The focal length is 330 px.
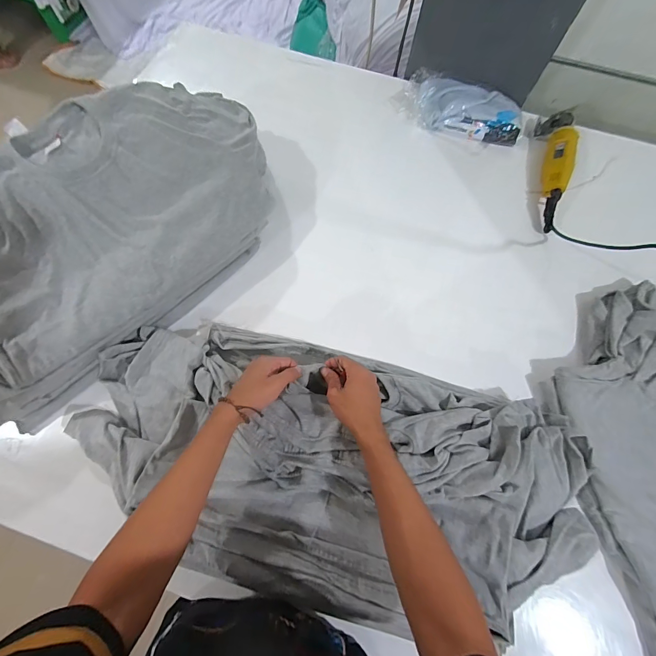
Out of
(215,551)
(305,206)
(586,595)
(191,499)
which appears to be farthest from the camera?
(305,206)

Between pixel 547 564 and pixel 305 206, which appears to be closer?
pixel 547 564

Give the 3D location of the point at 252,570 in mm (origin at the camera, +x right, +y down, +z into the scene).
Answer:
(-105, 339, 465)

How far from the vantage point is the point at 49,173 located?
20.57 inches

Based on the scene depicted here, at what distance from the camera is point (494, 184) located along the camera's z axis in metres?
0.810

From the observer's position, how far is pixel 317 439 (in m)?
0.525

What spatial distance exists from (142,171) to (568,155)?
2.985 ft

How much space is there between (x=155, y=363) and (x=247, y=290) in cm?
21.3

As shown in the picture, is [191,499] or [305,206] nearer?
[191,499]

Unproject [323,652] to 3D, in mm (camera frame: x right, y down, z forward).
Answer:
(-6, 368, 378)

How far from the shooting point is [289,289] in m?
0.675

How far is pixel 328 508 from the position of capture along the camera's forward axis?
50.5cm

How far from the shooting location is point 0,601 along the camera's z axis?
3.905ft

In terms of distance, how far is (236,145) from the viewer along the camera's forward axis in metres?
0.617

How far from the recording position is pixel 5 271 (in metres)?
0.501

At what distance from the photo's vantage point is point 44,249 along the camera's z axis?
0.529m

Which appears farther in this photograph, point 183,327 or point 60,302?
point 183,327

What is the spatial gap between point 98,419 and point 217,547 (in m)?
0.280

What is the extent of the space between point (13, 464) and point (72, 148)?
1.701 ft

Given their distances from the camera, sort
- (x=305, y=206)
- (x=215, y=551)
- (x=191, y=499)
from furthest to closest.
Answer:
(x=305, y=206) > (x=215, y=551) > (x=191, y=499)

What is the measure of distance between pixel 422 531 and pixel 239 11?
293.9 centimetres

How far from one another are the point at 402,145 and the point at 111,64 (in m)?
2.259

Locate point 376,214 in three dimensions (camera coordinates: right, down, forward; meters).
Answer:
(0.108, -0.252, 0.741)
